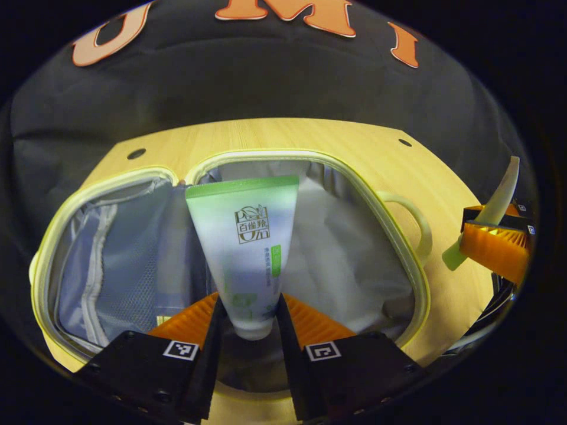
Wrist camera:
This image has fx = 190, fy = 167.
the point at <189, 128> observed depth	17.7 inches
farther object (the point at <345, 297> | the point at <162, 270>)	the point at <345, 297>
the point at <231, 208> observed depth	2.8 inches
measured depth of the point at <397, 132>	24.5 inches
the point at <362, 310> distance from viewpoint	6.6 inches
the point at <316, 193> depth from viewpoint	10.9 inches
